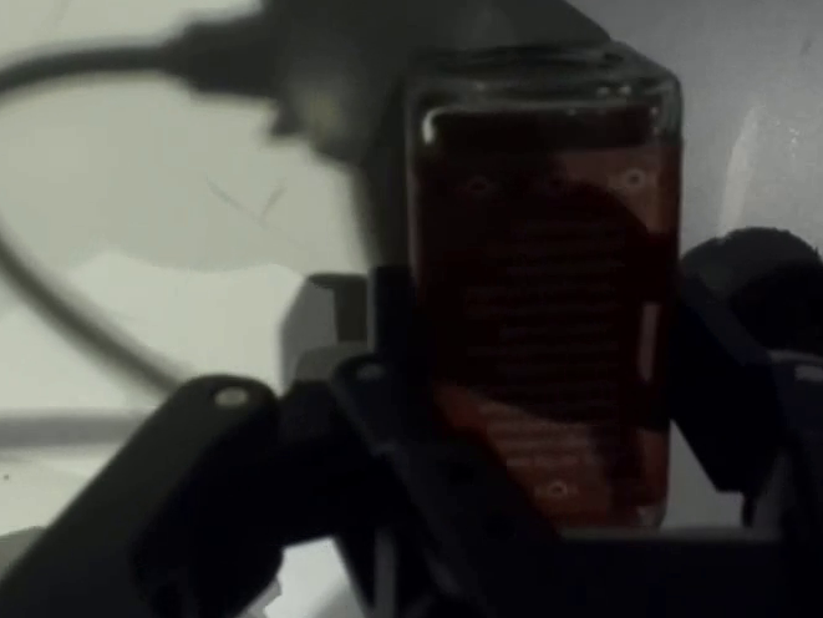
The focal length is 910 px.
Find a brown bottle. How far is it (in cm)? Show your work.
Position in the image: (542, 123)
Endpoints: (417, 287), (674, 287)
Size in the image = 674 - 417 = 257 px
Actual size ≈ 4.0 cm
Distance = focal length · actual size / size in the image = 910 · 4.0 / 257 = 14.2 cm
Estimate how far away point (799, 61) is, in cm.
17.3
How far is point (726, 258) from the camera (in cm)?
18.6
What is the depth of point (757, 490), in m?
0.126
